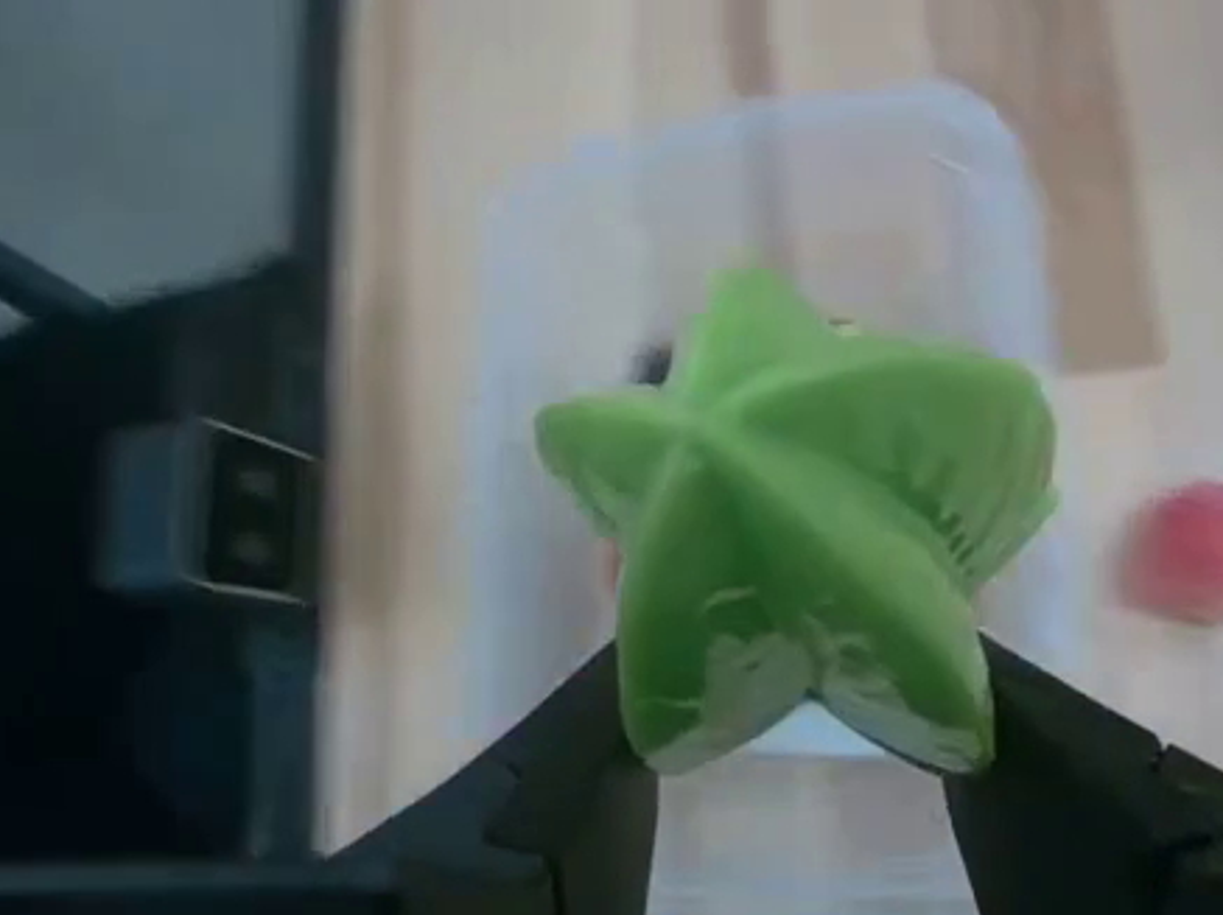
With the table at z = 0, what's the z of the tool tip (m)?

The tips are 0.119 meters up.

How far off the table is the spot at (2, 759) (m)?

Its height is 0.000 meters.

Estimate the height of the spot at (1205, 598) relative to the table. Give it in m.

It's 0.016 meters up.

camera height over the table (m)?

The camera is at 0.229 meters.

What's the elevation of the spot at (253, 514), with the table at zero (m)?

Its height is 0.033 meters.

